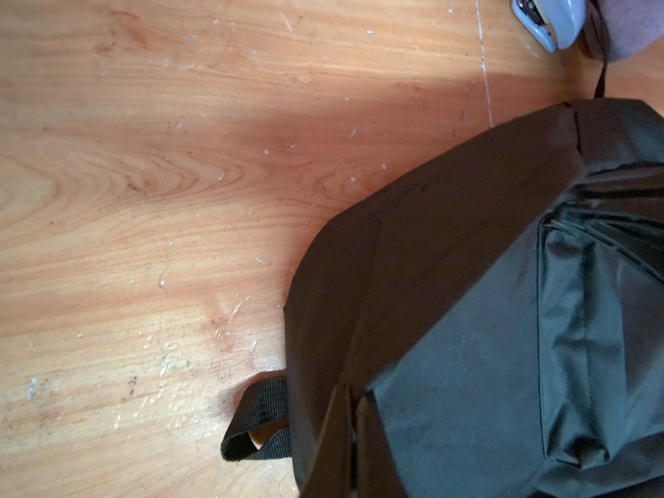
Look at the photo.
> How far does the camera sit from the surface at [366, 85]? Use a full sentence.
The camera is separated from the surface at [366, 85] by 20 cm.
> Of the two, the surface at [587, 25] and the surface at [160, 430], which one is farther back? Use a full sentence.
As for the surface at [587, 25] and the surface at [160, 430], the farther away is the surface at [587, 25].
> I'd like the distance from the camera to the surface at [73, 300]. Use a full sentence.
The surface at [73, 300] sits 18 cm from the camera.
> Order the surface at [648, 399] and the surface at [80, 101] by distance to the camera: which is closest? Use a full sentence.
Of the two, the surface at [648, 399] and the surface at [80, 101], the one nearest the camera is the surface at [80, 101].
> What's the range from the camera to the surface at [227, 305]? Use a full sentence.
The surface at [227, 305] appears at a camera distance of 20 cm.
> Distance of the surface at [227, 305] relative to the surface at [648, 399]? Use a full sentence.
The surface at [227, 305] lies at a distance from the surface at [648, 399] of about 38 cm.
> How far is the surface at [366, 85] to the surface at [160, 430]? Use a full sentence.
The 3D distance between the surface at [366, 85] and the surface at [160, 430] comes to 27 cm.
